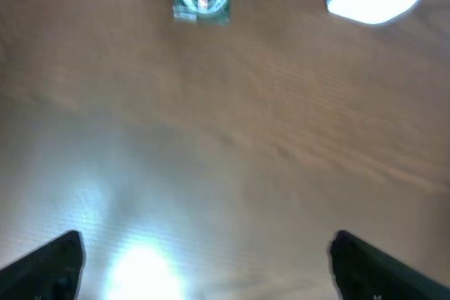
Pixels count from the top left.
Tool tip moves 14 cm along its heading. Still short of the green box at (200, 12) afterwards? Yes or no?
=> Yes.
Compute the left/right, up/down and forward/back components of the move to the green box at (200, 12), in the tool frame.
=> Left by 0.6 cm, up by 7.9 cm and forward by 27.3 cm.
